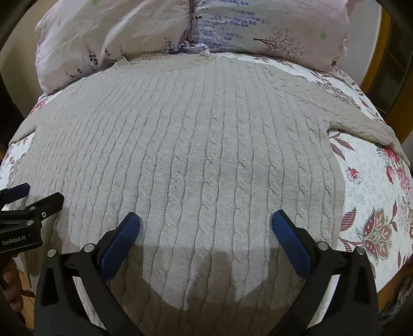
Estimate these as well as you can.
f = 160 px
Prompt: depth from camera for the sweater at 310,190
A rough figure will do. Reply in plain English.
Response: I'd estimate 12 centimeters.

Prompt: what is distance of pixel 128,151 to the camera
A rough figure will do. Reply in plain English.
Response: Maybe 14 centimeters.

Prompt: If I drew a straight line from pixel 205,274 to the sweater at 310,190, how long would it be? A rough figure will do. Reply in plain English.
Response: I get 11 centimeters.

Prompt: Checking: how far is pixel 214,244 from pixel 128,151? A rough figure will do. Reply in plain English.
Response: Estimated: 12 centimeters.

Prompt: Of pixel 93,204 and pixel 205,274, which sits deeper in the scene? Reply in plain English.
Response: Pixel 93,204 is further.

